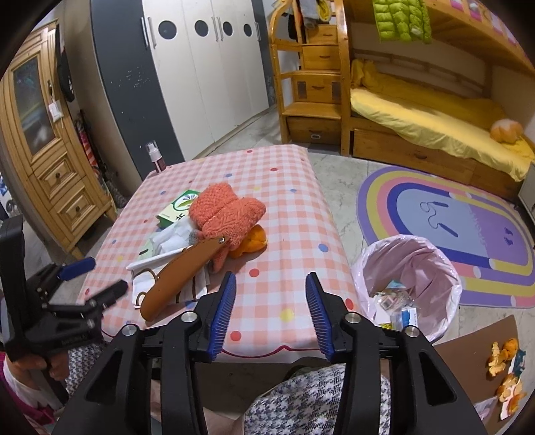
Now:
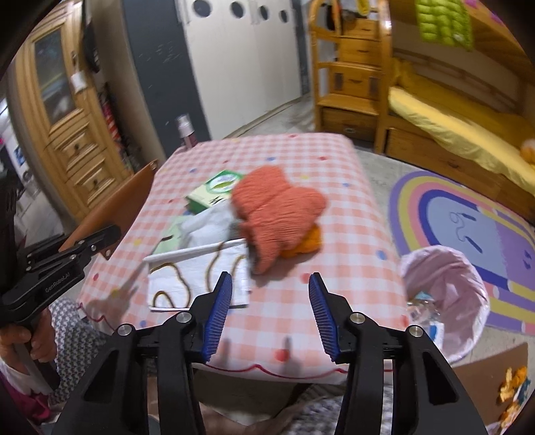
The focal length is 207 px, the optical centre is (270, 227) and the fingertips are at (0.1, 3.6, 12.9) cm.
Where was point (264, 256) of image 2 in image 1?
[216, 257]
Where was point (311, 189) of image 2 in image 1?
[251, 198]
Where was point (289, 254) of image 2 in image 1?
[236, 254]
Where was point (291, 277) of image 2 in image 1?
[241, 273]
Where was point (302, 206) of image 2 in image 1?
[243, 213]
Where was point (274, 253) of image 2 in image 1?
[223, 254]
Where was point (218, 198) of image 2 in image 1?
[182, 214]
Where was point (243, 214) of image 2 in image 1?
[199, 226]
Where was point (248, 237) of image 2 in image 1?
[203, 243]
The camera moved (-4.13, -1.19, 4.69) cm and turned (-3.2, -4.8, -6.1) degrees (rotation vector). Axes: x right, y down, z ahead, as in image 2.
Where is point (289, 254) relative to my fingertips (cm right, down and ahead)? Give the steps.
Same point in image 1: (236, 254)
Lens distortion: small
Without the rotation = (236, 254) rotated by (3.2, 4.8, 6.1) degrees = (252, 239)
Parallax in x = 252 - 289 = -37 px
Pixels from centre = 252 - 270 = -18 px
Depth = (focal length * move right - pixels from centre * move ahead) / parallax = (207 * (-4.13) - (-18) * 4.69) / (-37) = (-854.91 - (-84.42)) / (-37) = -770.49 / (-37) = 20.8 cm
Right of the camera = (x - centre x) * depth / focal length = (289 - 270) * 20.8 / 207 = 1.9 cm
Down from the camera = (y - centre y) * depth / focal length = (254 - 227) * 20.8 / 207 = 2.7 cm
From the fingertips = (right, down, depth) - fingertips = (1.9, 2.7, 20.8) - (0.1, 3.6, 12.9) = (1.8, -0.9, 7.9) cm
Between the fingers? no
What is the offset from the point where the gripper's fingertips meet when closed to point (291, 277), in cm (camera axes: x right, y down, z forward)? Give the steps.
Same point in image 1: (241, 273)
Lens distortion: small
Without the rotation = (241, 273) rotated by (3.2, 4.8, 6.1) degrees = (255, 258)
Parallax in x = 255 - 291 = -36 px
Pixels from centre = 255 - 270 = -15 px
Depth = (focal length * move right - pixels from centre * move ahead) / parallax = (207 * (-4.13) - (-15) * 4.69) / (-36) = (-854.91 - (-70.35)) / (-36) = -784.56 / (-36) = 21.8 cm
Right of the camera: about 2.3 cm
Down from the camera: about 5.4 cm
From the fingertips = (right, down, depth) - fingertips = (2.3, 5.4, 21.8) - (0.1, 3.6, 12.9) = (2.2, 1.8, 8.9) cm
Between the fingers? no
